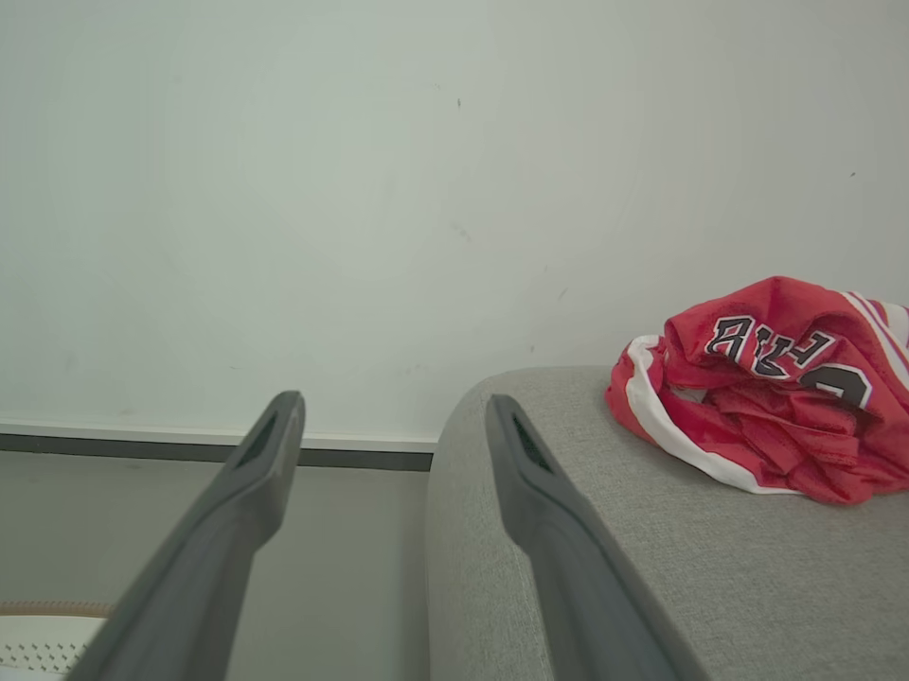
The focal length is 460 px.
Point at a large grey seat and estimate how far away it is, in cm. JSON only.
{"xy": [811, 589], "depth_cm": 23.0}
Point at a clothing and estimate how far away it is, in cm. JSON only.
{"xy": [774, 389], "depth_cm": 30.6}
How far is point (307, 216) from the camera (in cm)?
65.4
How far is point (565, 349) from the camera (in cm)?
74.2
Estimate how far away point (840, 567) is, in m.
0.237
